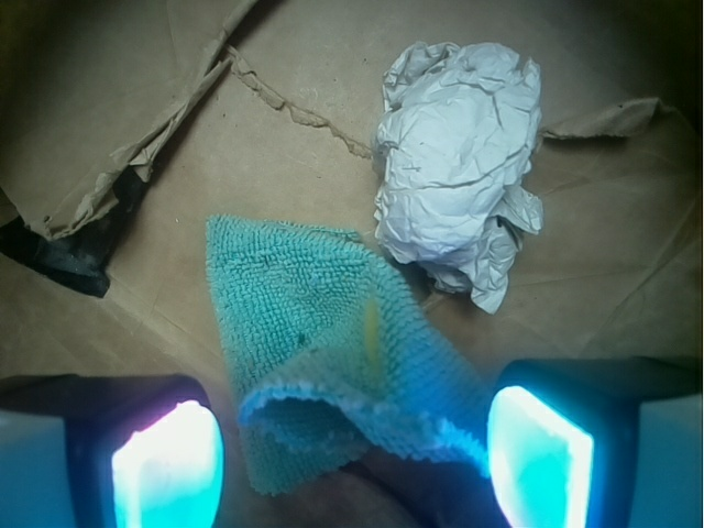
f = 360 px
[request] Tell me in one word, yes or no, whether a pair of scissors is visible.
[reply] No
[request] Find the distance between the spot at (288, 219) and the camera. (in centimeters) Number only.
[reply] 13
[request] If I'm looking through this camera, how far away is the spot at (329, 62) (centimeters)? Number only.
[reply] 12
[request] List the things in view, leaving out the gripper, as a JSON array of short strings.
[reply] ["teal cloth", "crumpled white paper", "torn brown paper or cardboard", "black piece at the left"]
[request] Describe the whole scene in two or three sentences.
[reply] A folded teal cloth with a looped texture lies on a creased, torn brown paper or cardboard surface, with a crumpled wad of white paper beyond it to the right. Two dark gripper fingers with brightly lit, bluish faces come in from the bottom corners. A black piece shows beside a torn flap at the left.
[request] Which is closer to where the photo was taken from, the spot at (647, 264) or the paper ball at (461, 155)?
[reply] paper ball at (461, 155)
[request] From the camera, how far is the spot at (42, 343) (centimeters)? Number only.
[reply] 15
